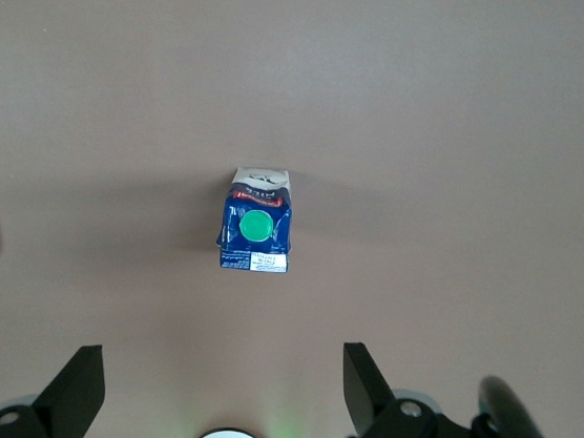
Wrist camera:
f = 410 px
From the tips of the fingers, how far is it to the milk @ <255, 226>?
~25.0 centimeters.

